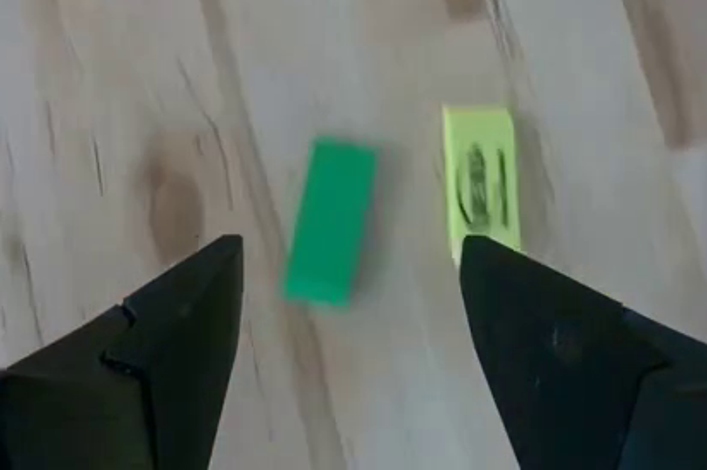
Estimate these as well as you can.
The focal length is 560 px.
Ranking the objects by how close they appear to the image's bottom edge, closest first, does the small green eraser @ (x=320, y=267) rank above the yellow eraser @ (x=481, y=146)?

yes

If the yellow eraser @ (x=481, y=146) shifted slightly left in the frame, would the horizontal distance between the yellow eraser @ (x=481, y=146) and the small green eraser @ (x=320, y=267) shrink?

yes

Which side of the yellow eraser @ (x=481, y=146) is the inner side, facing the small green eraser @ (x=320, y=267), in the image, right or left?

left

